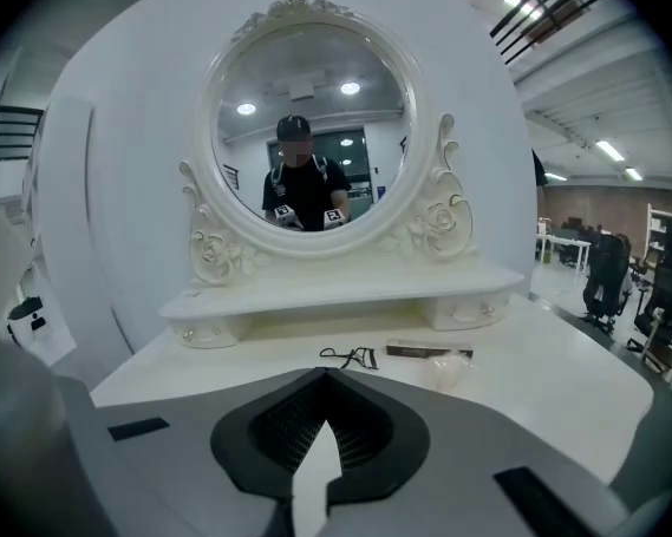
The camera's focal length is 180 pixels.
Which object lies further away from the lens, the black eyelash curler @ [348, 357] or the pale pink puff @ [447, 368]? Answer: The black eyelash curler.
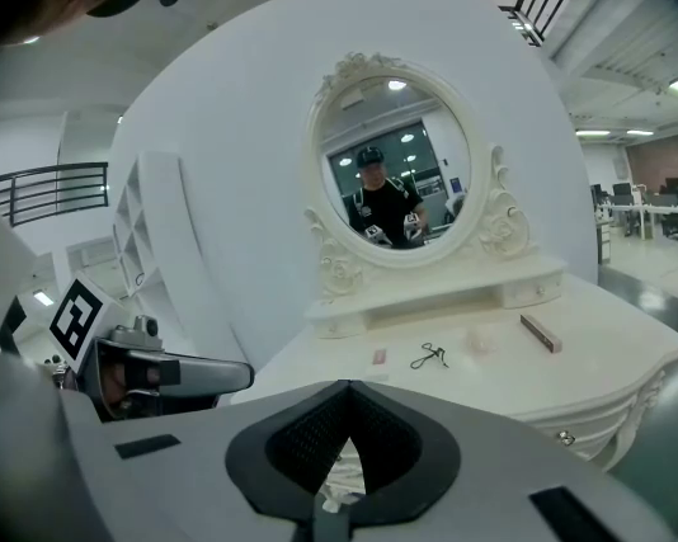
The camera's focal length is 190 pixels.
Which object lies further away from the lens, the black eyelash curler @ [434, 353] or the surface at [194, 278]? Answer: The surface at [194, 278].
